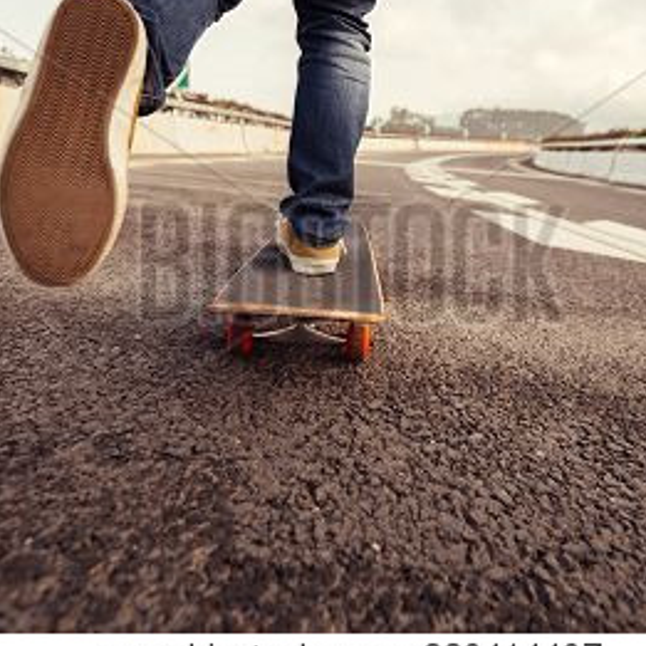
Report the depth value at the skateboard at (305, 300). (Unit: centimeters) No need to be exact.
It's roughly 69 cm from the lens.
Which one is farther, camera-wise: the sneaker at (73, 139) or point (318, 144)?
It's point (318, 144).
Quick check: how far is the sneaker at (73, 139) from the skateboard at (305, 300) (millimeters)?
Around 278 mm, point to point.
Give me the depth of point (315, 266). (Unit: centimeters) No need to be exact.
The camera is 79 cm from point (315, 266).
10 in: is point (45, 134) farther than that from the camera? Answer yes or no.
Yes.
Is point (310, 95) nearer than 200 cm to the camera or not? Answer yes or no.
Yes.
